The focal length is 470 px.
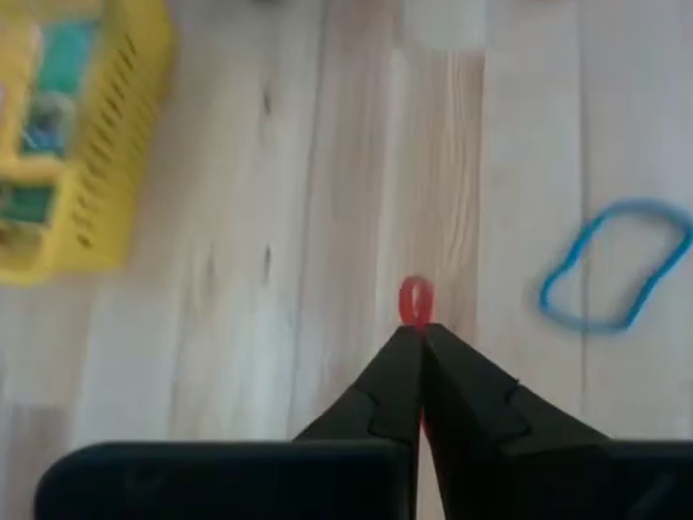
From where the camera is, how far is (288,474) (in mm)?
35

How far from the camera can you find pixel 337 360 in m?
0.202

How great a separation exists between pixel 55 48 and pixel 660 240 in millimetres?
265

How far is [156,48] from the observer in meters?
0.224

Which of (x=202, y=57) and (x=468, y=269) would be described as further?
(x=202, y=57)

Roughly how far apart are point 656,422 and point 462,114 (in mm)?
154

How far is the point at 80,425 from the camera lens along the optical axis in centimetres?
21.5

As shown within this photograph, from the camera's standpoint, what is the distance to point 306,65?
0.229 m

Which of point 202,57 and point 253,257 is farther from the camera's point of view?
point 202,57

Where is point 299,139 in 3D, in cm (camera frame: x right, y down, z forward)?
(-2.2, -5.7, 22.3)

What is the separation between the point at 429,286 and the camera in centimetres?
20.1

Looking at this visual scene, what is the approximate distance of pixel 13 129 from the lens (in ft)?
0.656

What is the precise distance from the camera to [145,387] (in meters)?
0.214

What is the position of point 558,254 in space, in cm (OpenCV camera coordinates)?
(9.1, -0.2, 19.4)

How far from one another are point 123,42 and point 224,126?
0.171 ft

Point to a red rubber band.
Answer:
(415,302)

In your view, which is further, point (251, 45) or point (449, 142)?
point (251, 45)

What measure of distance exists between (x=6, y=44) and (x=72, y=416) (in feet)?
0.550

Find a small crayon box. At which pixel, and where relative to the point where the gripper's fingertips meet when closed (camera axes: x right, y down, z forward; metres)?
(2, 172), offset (-0.158, -0.056, 0.092)
